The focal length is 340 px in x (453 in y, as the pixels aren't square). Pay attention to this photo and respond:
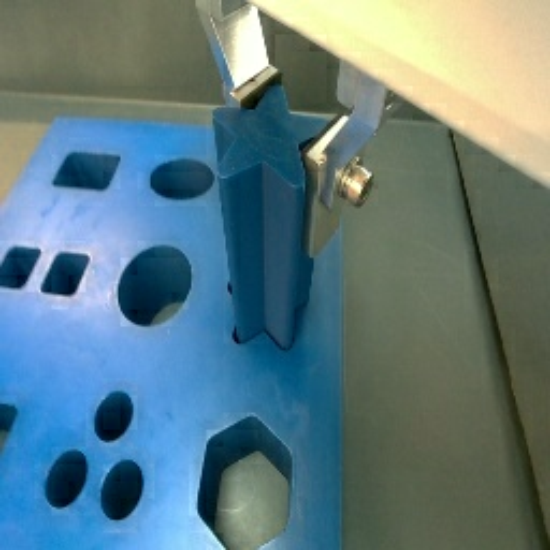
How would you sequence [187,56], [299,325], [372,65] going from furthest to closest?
[187,56], [299,325], [372,65]

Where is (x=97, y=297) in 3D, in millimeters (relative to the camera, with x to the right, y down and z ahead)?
(-98, 10, 192)

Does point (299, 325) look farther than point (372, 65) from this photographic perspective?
Yes

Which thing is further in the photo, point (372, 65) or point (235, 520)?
point (235, 520)

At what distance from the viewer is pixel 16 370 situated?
0.173m

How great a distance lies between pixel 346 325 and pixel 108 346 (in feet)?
0.505

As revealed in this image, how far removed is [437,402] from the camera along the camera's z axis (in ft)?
0.701

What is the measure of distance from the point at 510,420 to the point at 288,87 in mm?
274

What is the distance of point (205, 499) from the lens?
159mm

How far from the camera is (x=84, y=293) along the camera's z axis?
0.193 metres

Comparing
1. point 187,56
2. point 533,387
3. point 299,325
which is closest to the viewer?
point 299,325

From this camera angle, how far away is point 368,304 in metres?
0.247

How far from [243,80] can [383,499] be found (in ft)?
0.593

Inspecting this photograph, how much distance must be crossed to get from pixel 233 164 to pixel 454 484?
187 mm

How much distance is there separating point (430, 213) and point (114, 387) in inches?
10.19

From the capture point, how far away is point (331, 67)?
315mm

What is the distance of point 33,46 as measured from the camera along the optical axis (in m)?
0.342

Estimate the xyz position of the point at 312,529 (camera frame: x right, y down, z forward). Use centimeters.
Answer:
(1.8, 8.1, 14.0)

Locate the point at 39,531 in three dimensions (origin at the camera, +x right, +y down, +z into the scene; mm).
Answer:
(-97, 82, 141)

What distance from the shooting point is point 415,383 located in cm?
21.9

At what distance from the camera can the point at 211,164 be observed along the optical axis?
0.788 feet
